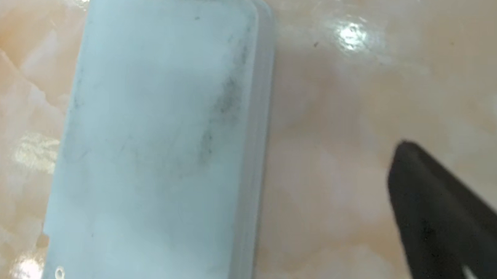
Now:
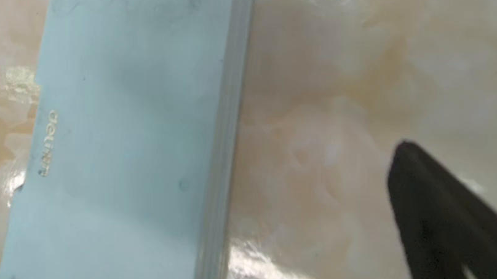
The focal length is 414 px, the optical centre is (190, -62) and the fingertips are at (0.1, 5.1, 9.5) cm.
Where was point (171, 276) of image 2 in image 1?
out of view
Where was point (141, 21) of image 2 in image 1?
[151, 174]
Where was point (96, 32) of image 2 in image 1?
[105, 182]
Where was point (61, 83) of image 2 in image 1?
[69, 234]
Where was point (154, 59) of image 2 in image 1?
[163, 218]
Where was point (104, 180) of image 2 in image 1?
out of view
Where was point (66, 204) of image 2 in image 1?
out of view
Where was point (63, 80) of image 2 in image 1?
[70, 233]
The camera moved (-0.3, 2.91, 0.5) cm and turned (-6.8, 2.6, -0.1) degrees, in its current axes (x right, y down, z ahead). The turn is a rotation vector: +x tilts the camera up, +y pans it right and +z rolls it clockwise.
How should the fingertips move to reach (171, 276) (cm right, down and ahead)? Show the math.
Match in image 1: out of view, so can't triangulate
Depth by eye ≈ 11.9 cm
Right of the camera ≈ -0.5 cm
Down from the camera ≈ 9.1 cm
Offset = (right, down, depth) - fingertips = (-0.5, 9.1, 11.9) - (0.1, 5.1, 9.5) = (-0.6, 4.0, 2.4) cm
If I closed now, would that point be between the fingertips? no
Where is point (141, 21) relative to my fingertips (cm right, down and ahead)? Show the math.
Match in image 1: (151, 174)
Lens distortion: small, but non-square pixels can throw off triangulation
Depth by eye ≈ 13.2 cm
Right of the camera ≈ -1.6 cm
Down from the camera ≈ 2.5 cm
Offset = (right, down, depth) - fingertips = (-1.6, 2.5, 13.2) - (0.1, 5.1, 9.5) = (-1.7, -2.6, 3.7) cm
If I closed now, would that point be between the fingertips? no
